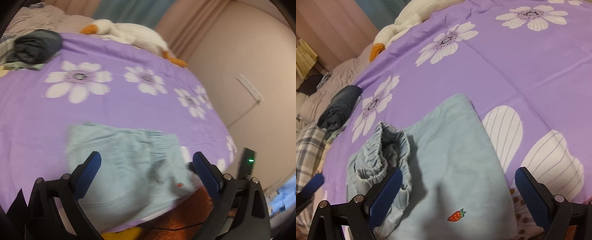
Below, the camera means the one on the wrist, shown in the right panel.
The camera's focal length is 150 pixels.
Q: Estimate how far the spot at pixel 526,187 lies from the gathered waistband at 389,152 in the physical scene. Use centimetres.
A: Approximately 16.9 centimetres.
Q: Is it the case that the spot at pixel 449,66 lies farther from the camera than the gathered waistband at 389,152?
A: Yes.
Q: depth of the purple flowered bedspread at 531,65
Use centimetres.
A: The depth is 19.0 centimetres.
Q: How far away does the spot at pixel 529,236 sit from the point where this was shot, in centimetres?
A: I'd say 8.1 centimetres.
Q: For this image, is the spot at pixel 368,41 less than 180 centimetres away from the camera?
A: Yes.
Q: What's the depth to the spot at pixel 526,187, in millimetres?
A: Close to 80 millimetres.
